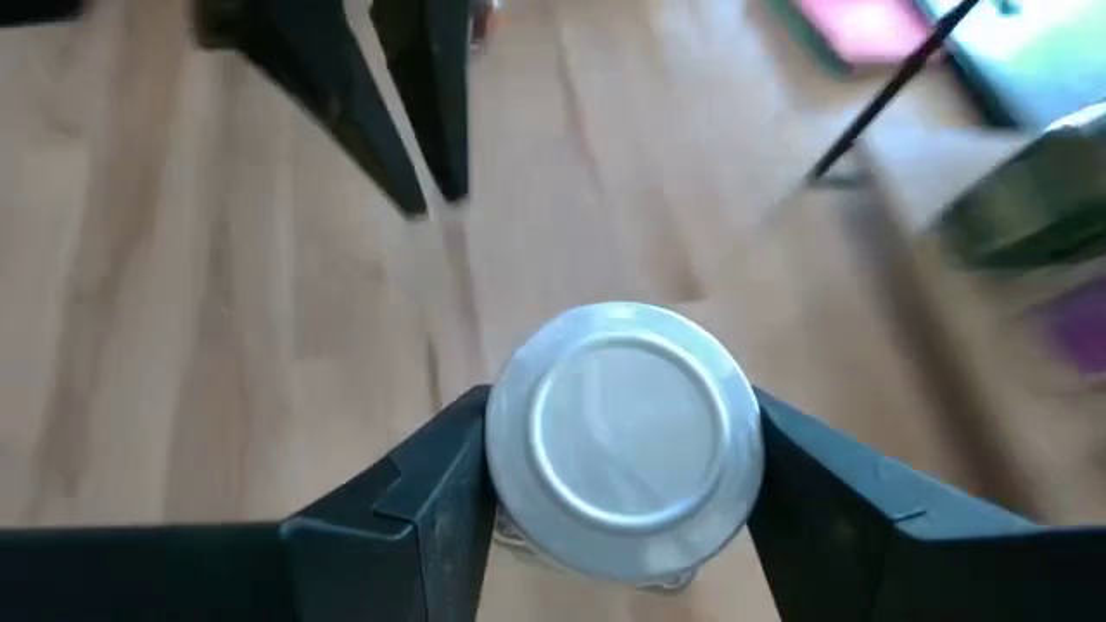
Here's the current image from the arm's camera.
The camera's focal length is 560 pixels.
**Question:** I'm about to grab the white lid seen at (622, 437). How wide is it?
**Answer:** About 4.2 centimeters across.

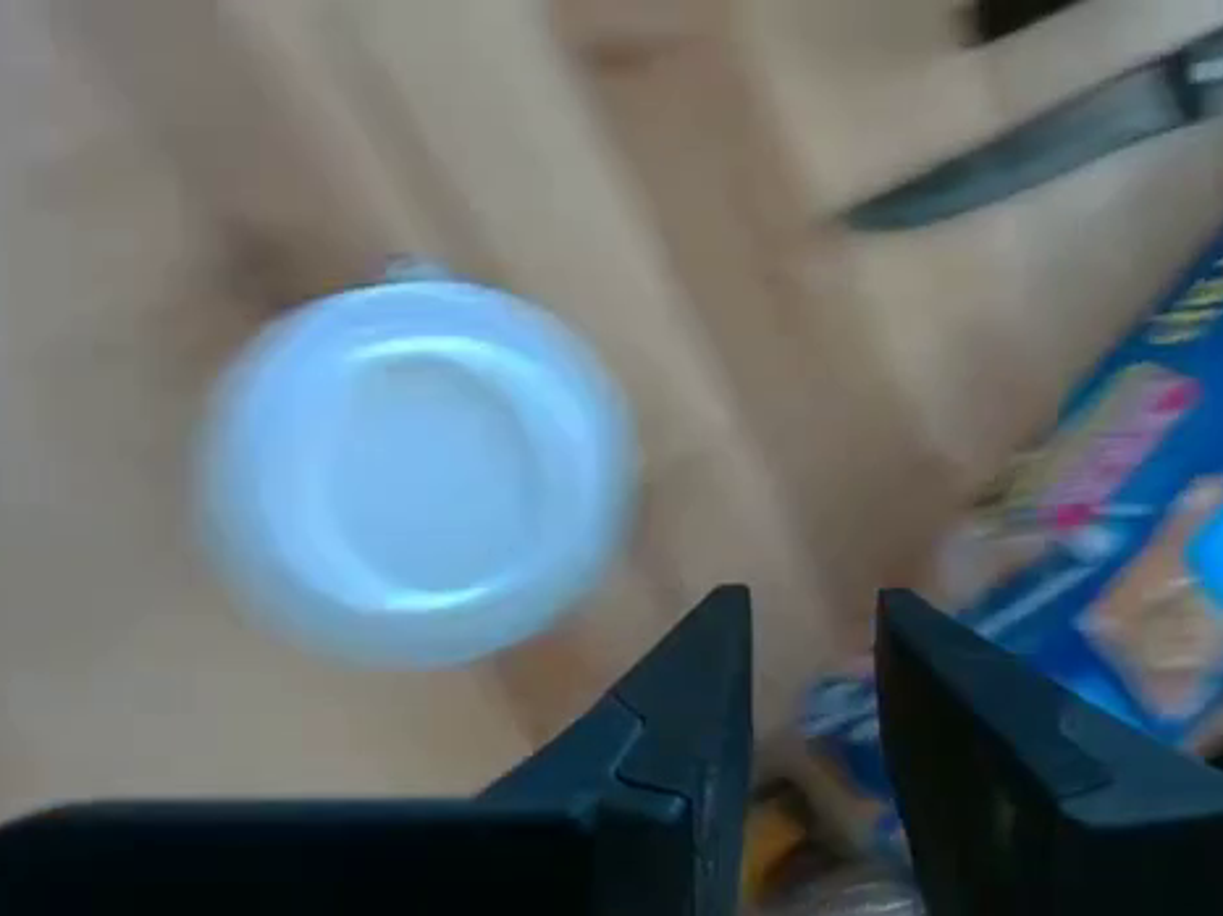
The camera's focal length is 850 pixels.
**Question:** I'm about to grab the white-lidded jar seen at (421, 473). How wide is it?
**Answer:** About 9.6 centimeters across.

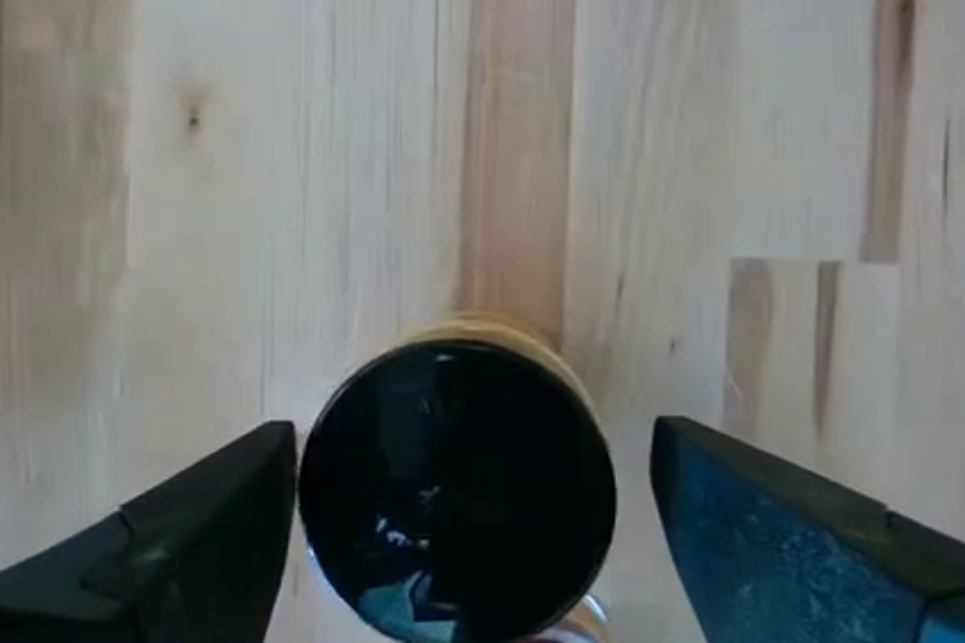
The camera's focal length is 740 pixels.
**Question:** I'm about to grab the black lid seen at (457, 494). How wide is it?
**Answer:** About 4.8 centimeters across.

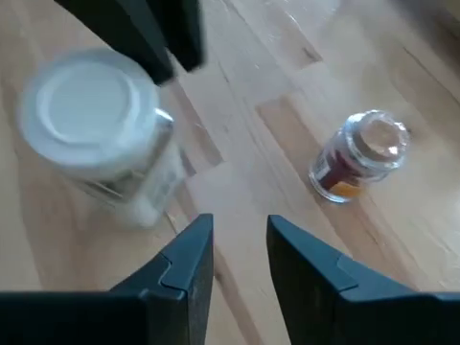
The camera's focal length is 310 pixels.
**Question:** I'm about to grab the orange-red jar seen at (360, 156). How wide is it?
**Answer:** About 3.8 centimeters across.

